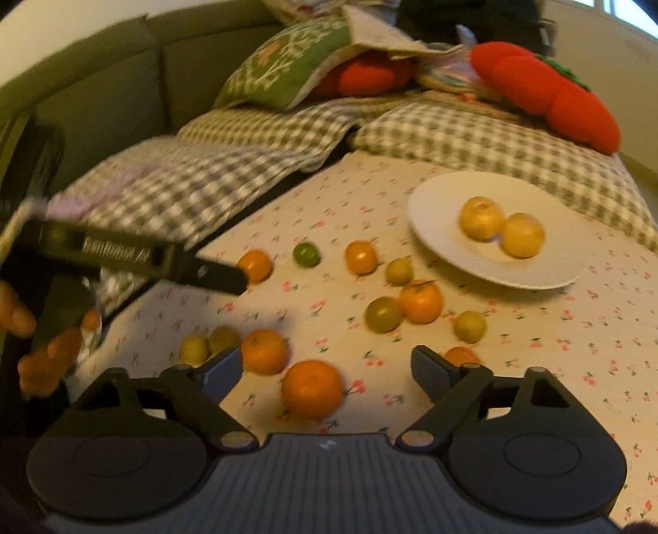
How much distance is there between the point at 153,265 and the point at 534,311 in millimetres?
301

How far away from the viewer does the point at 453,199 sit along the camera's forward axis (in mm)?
337

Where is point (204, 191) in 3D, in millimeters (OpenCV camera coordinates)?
(-165, -119, 381)

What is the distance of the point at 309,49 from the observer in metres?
0.483

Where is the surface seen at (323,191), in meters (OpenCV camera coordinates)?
(-0.005, -0.128, 0.435)

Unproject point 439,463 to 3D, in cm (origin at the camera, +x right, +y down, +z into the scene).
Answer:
(2.2, 3.5, 4.8)

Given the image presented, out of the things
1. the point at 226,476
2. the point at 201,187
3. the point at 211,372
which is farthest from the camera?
the point at 201,187

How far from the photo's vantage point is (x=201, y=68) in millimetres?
690

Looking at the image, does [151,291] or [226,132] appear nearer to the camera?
[151,291]

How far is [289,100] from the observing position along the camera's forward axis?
1.664 ft

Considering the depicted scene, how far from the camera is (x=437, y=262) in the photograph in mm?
304

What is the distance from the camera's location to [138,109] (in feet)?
2.005

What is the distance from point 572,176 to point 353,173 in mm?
355

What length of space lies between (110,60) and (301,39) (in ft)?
1.774

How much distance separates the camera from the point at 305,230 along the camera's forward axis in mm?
371

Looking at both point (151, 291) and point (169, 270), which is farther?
point (151, 291)

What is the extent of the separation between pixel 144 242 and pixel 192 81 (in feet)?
2.795

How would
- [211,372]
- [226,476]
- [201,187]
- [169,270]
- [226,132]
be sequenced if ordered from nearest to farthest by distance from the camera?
[226,476], [211,372], [169,270], [201,187], [226,132]

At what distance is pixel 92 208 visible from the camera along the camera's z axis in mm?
369

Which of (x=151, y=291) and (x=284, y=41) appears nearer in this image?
(x=151, y=291)

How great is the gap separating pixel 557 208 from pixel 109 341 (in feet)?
1.787

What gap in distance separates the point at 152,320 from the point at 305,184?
0.968ft

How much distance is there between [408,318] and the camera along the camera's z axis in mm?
248
